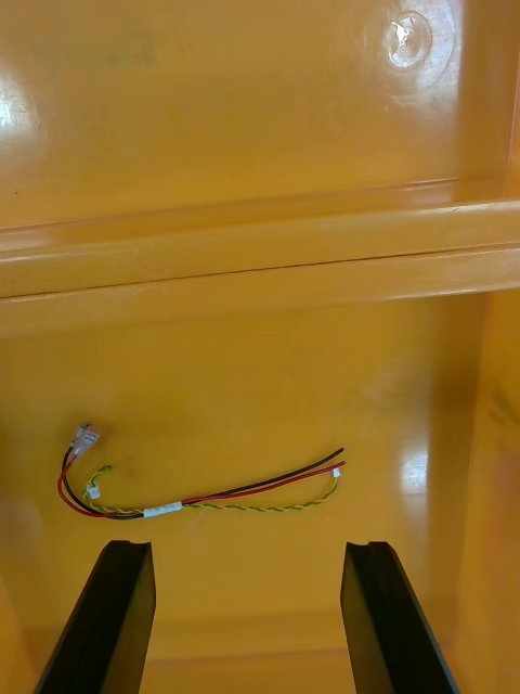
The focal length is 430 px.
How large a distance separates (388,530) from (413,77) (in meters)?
0.25

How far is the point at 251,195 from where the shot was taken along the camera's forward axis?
19.5 centimetres

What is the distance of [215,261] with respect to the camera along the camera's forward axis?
0.471ft

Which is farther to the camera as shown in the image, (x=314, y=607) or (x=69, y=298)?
(x=314, y=607)

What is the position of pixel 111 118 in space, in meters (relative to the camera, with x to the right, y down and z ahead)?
(-0.060, -0.099, 0.183)

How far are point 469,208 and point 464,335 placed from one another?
0.322ft

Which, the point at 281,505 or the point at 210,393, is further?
the point at 281,505

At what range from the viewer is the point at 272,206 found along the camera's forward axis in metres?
0.19

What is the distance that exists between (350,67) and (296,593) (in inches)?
11.90

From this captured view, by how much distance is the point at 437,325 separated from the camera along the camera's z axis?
0.22m

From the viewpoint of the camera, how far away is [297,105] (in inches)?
7.17

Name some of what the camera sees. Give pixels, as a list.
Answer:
- cable (164, 509)

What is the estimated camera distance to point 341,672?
0.30 metres

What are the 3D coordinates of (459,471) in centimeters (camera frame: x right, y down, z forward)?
(12.4, 7.4, 25.1)

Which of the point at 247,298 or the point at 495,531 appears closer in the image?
the point at 247,298

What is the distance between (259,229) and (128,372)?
12.1 centimetres

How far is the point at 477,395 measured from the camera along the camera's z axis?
23.3cm

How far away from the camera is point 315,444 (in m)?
0.24
